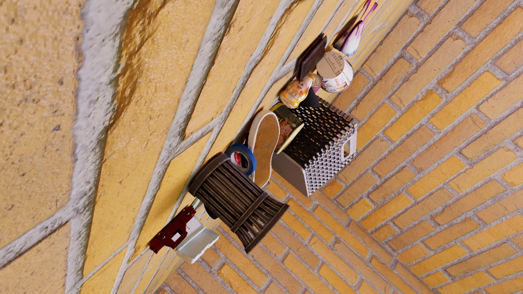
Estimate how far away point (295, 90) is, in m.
1.020
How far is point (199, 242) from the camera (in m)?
1.241
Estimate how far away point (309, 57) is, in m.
0.959
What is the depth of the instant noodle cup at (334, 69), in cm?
120.1
